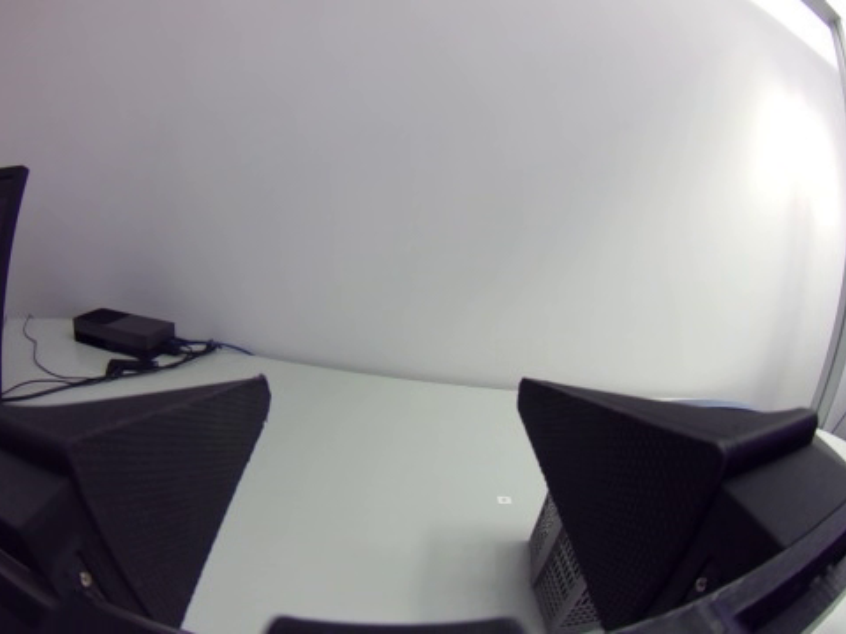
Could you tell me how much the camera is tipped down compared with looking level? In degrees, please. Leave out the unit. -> 14
